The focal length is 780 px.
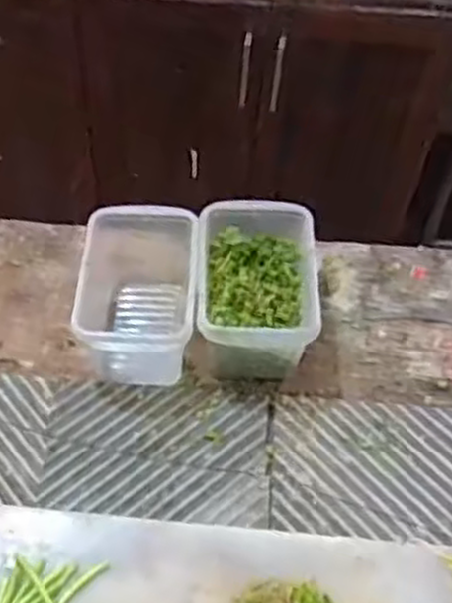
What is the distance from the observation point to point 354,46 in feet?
4.558

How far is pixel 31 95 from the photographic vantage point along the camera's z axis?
1.530 m

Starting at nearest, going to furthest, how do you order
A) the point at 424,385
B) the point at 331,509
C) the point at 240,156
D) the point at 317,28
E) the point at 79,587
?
the point at 79,587, the point at 331,509, the point at 424,385, the point at 317,28, the point at 240,156

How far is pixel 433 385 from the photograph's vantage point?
752 mm

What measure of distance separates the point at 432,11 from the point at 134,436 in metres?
0.974

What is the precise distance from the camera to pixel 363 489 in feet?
2.219

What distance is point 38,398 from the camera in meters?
0.717

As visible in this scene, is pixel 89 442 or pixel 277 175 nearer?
pixel 89 442

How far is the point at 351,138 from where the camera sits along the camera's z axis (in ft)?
4.960

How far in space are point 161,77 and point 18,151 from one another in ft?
1.199

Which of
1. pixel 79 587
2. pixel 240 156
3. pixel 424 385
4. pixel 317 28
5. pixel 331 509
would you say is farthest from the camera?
pixel 240 156

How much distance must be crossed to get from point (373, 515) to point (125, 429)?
0.225 m

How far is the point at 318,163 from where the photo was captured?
1.554 metres

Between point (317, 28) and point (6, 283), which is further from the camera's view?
point (317, 28)

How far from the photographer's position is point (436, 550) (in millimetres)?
643

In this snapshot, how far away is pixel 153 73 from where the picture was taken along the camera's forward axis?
1462mm

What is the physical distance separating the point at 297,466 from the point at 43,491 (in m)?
0.221

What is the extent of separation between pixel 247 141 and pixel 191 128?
0.112 meters

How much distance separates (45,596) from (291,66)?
107.4 centimetres

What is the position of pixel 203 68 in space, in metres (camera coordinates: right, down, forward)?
(-0.043, -0.422, 1.434)

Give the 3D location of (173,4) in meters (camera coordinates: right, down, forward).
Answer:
(-0.092, -0.511, 1.357)

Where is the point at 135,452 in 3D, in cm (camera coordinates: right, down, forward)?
(-8.1, 13.4, 69.0)

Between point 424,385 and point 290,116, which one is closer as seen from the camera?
point 424,385
